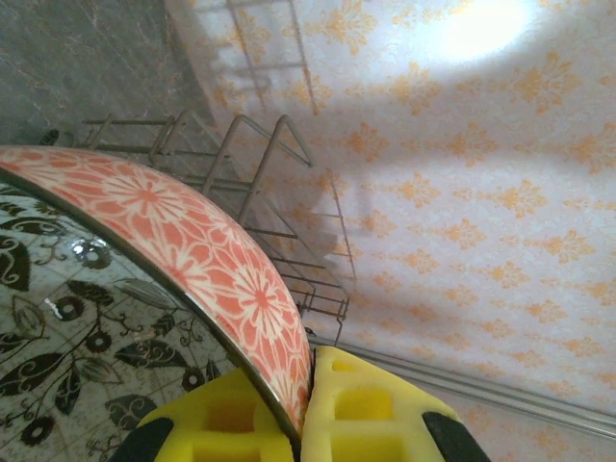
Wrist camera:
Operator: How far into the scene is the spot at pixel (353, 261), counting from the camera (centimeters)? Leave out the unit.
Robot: 66.8
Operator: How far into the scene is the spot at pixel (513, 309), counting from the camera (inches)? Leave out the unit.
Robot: 23.3
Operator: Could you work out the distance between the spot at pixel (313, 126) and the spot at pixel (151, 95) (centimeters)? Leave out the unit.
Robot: 20.1
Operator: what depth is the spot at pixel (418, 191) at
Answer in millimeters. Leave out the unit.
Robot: 503
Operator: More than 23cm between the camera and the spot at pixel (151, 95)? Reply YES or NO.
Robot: YES.
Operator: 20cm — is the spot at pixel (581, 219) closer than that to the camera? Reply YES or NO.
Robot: NO.
